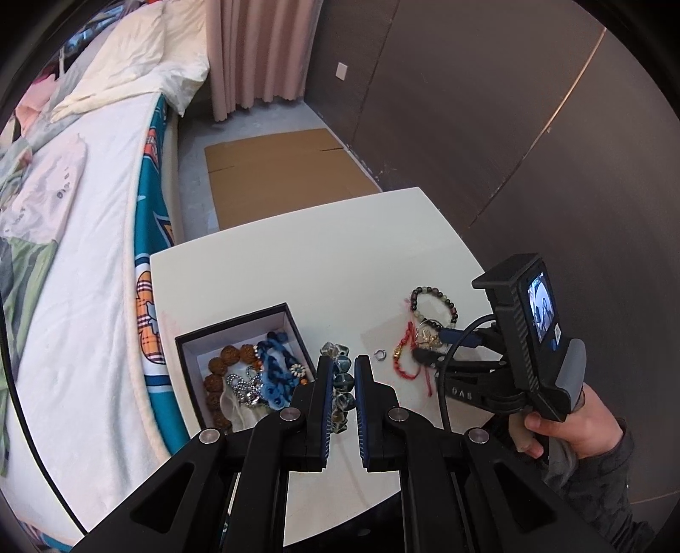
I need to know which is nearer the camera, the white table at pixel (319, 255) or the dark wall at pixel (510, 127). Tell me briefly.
Should be the white table.

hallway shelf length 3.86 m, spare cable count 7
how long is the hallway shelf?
The hallway shelf is 3.86 m long.

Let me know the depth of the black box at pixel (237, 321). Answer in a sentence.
The depth is 20.8cm.

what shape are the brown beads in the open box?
round

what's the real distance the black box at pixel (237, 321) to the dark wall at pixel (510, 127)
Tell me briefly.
About 76.5cm.

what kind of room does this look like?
It looks like a bedroom, with a bed beside a small table.

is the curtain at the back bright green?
no, it's pink

